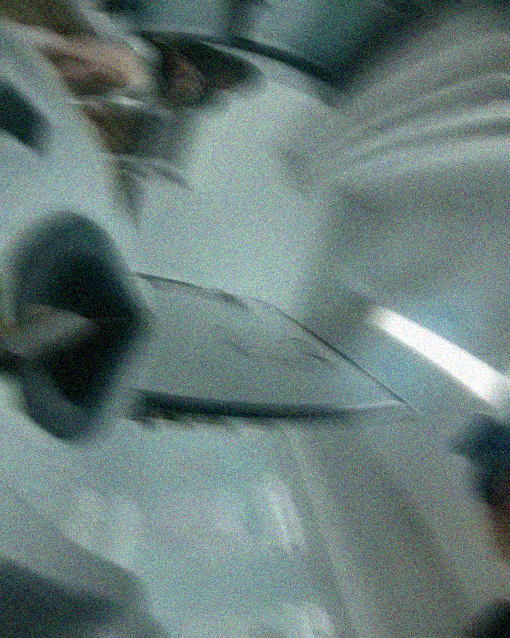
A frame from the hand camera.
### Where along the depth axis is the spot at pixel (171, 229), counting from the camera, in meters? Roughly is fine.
2.0

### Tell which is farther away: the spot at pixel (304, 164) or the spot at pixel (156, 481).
spot at pixel (304, 164)

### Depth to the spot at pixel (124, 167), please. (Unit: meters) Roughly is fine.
1.5

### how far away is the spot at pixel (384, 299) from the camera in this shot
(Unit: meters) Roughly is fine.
2.3

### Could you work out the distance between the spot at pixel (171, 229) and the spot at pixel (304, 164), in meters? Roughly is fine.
1.9

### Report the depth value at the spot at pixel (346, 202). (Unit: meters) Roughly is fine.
2.4

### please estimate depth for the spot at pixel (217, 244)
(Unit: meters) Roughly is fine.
2.2

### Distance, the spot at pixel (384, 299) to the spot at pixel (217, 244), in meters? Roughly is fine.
2.3

